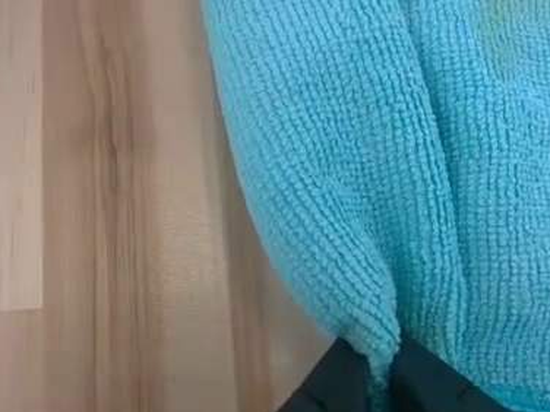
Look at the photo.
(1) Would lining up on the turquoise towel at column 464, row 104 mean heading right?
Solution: Yes
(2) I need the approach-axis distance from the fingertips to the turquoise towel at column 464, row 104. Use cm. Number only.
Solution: 3.7
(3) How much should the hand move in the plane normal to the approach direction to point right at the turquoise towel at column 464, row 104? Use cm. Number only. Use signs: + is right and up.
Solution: [2.9, 5.2]
